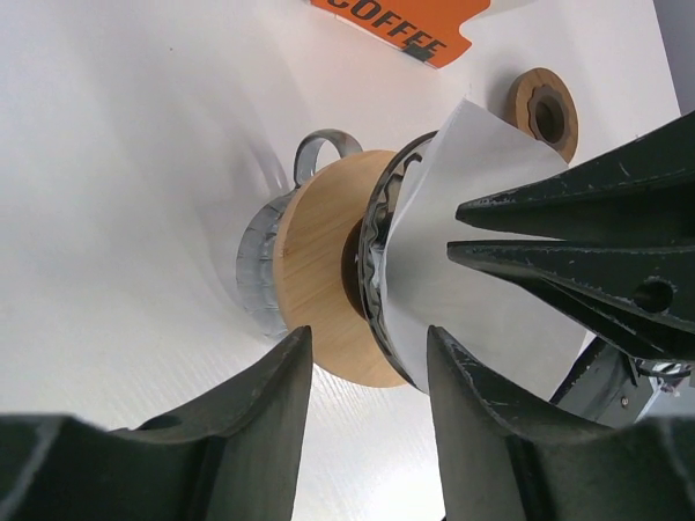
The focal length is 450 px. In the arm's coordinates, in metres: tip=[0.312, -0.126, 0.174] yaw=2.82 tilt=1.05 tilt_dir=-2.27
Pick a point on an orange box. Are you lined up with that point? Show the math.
Orange box: at (422, 28)
Spot straight below the gripper: (230, 321)
Gap right in the image ≈ 0.129 m
Gap up in the image ≈ 0.216 m
Image right, in the arm's axes = (cos(yaw), sin(yaw)) = (cos(2.82), sin(2.82)) = (-0.949, 0.316)
Image up, in the arm's axes = (-sin(yaw), cos(yaw)) = (-0.316, -0.949)
Move = gap right × image right + gap up × image up = 0.129 × (-0.949, 0.316) + 0.216 × (-0.316, -0.949) = (-0.191, -0.164) m
Goal = tip + move = (0.312, -0.126) + (-0.191, -0.164) = (0.121, -0.290) m
Distance to move = √((-0.191)² + (-0.164)²) = 0.252 m
Lined up (within 0.02 m)? 0.252 ≥ 0.02, so no
